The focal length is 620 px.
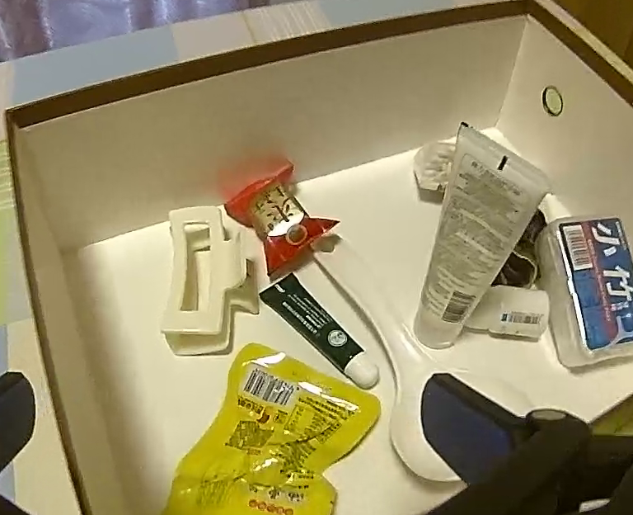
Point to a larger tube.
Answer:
(480,241)

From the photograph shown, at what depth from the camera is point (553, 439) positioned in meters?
0.090

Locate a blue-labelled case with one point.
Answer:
[603, 290]

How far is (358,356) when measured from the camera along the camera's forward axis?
1.065 feet

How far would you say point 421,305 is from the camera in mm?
331

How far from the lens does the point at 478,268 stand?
285mm

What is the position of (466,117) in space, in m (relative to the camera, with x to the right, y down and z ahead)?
(0.112, -0.101, 0.438)

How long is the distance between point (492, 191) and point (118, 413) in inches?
8.43

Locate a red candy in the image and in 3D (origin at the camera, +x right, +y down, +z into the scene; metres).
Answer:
(282, 220), at (-0.020, -0.021, 0.357)

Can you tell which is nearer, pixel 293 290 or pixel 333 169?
pixel 293 290

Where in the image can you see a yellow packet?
[265,455]

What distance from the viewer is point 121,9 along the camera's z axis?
4.466 feet

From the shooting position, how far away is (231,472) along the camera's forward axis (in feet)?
0.910

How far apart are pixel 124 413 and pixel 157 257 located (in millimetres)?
105

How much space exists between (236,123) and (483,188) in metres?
0.156

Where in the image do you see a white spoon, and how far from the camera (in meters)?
[405, 398], 0.312 meters

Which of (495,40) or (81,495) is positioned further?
(495,40)

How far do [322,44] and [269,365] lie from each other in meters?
0.178

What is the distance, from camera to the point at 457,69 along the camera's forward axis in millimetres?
395

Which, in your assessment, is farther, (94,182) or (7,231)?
(7,231)

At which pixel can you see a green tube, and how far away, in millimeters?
[319,332], 337 millimeters

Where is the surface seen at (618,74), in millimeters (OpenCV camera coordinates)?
(187, -107, 331)

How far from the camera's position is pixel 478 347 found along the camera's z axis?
34.7cm
